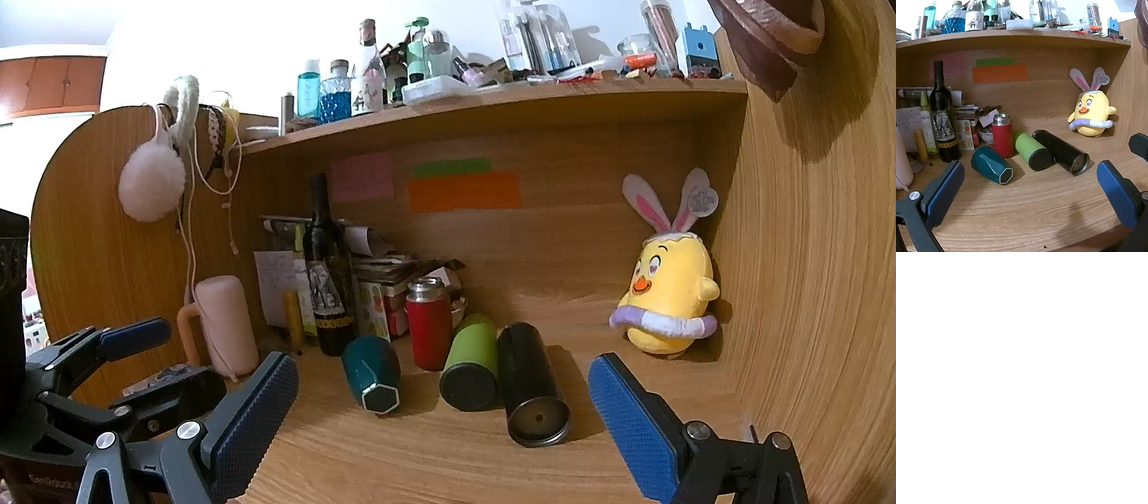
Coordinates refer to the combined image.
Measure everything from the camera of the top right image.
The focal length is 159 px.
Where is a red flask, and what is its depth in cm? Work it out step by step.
Pixel: (1002, 138)
Edges: (992, 137), (1013, 134)
Span in pixels = √((1013 − 992)² + (137 − 134)²) = 21 px
True span ≈ 5.9 cm
Distance from the camera = focal length × true span ÷ span in pixels = 159 × 5.9 ÷ 21 = 44.7 cm
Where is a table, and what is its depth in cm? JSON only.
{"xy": [1021, 221], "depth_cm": 24.3}
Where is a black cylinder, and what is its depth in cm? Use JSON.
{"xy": [1061, 152], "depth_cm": 39.4}
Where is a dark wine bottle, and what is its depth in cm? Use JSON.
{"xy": [943, 114], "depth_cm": 38.8}
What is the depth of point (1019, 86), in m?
0.615
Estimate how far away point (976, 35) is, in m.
0.336
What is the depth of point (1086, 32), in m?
0.392
